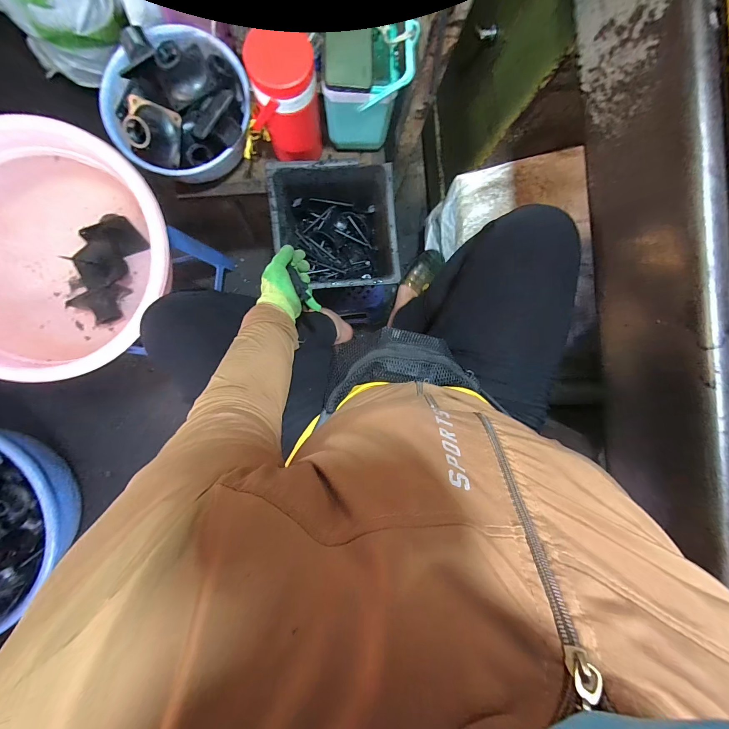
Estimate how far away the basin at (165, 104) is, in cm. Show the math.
Edges: (188, 25), (188, 184)
Physical span ≈ 29.0 cm
Apparent span = 184 - 25 = 159 px
Focal length ≈ 320 px
Depth = focal length × physical span / apparent span = 320 × 29.0 / 159 = 58.4 cm
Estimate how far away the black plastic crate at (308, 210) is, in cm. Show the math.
Edges: (271, 225), (395, 225)
Physical span ≈ 26.6 cm
Apparent span = 395 - 271 = 124 px
Depth = focal length × physical span / apparent span = 320 × 26.6 / 124 = 68.6 cm
